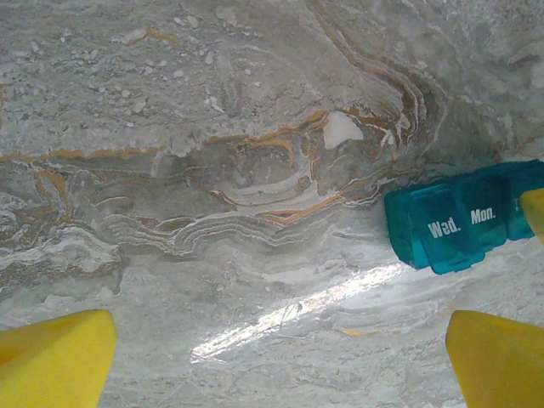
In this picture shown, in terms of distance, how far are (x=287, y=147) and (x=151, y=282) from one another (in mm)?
93

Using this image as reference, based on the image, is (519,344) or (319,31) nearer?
(519,344)

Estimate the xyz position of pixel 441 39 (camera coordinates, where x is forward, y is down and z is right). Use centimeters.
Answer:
(17.6, -8.8, 8.8)

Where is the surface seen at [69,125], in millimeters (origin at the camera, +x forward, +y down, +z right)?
(143, -34, -90)

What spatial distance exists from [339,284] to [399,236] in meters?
0.04

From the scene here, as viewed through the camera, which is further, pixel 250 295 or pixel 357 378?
pixel 357 378

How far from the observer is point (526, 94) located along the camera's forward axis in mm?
193

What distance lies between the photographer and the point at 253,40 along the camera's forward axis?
0.510ft

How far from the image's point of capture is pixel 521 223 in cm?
17.2

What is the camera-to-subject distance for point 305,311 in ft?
0.59

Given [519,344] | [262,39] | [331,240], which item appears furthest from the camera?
[331,240]

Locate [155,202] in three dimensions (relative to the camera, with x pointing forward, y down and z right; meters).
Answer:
(0.156, -0.001, -0.057)

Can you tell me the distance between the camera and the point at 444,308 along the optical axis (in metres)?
0.20

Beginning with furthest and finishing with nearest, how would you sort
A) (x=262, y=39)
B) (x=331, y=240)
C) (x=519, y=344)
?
1. (x=331, y=240)
2. (x=262, y=39)
3. (x=519, y=344)

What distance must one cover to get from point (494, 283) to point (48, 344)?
0.23 meters

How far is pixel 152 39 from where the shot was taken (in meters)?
0.15

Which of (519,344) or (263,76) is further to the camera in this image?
(263,76)

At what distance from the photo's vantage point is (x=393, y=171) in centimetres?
18.1

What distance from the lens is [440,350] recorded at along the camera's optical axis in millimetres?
204

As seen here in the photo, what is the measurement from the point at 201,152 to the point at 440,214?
0.12m

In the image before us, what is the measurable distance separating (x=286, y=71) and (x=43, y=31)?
0.341 ft

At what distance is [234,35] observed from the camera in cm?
15.3

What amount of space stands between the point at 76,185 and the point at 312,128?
11.3 cm
